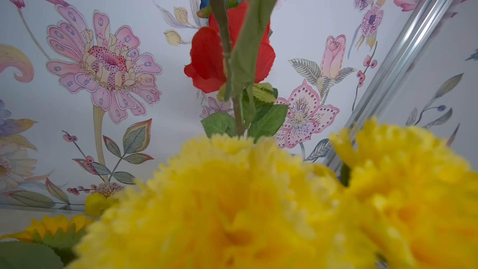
Question: Moving rightward in the image from the yellow pompom flower at [215, 242], is the gripper heading away from or toward the stem at [99, 113]?
Answer: Away from

Question: If a hook dragged the stem at [99, 113] horizontally until it reached the nearer side edge of the picture, would it move left or right?
Answer: Left

Question: Making a collage where they overlap and the real depth order is kept, which of the stem at [99, 113] or the yellow pompom flower at [215, 242] goes behind?
Answer: The stem

Question: Applying a synthetic depth-of-field filter focused right near the lens, which would lose more detail, the yellow pompom flower at [215, 242] or the stem at [99, 113]?
Answer: The stem

